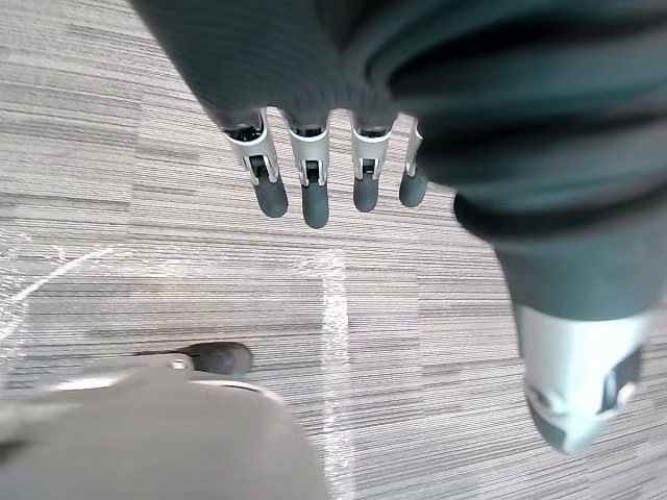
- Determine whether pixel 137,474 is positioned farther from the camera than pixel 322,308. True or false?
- False
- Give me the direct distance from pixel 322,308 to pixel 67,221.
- 41.2 centimetres
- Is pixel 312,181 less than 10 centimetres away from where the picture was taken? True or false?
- False
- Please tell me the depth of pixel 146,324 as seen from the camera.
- 47.4 centimetres
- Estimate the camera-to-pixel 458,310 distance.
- 68.4 centimetres
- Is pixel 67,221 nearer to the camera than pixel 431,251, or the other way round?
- Pixel 67,221
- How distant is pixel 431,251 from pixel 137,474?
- 62.7 centimetres
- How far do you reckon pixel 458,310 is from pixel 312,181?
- 61.3 centimetres
